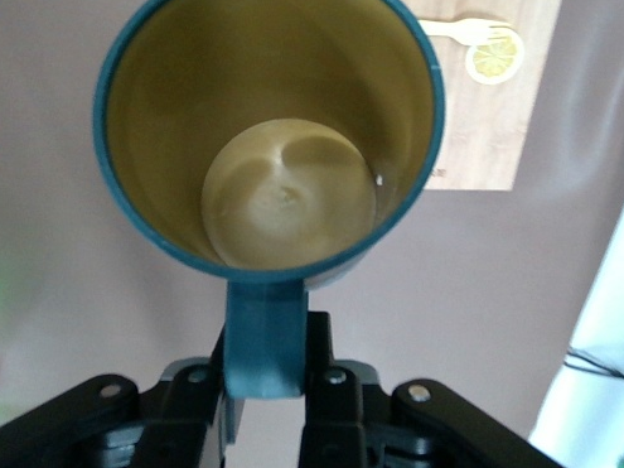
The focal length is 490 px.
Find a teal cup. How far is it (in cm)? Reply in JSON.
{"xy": [270, 117], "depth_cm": 20.3}
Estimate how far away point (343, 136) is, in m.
0.201
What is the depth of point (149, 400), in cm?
11.5
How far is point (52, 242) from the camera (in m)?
0.663
